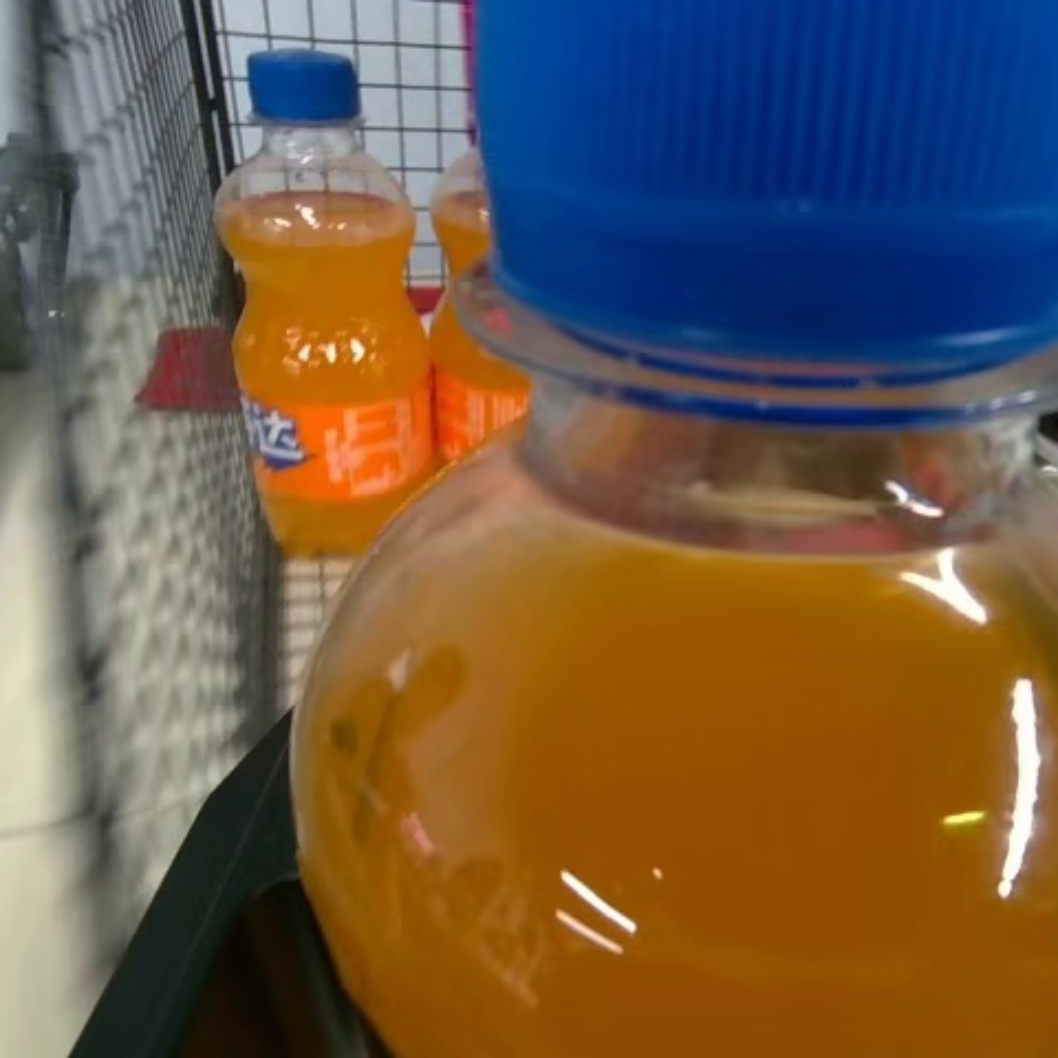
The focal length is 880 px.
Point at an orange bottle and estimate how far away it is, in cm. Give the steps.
Position in the image: (316, 221)
Opposite edges: (246, 311), (403, 290)
Apparent size = √((403 - 246)² + (311 - 290)²) = 158 px
True size ≈ 4.8 cm
Depth = focal length · true size / apparent size = 880 · 4.8 / 158 = 26.7 cm
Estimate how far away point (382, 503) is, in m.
0.296
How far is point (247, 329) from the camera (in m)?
0.268
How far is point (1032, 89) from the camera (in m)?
0.046
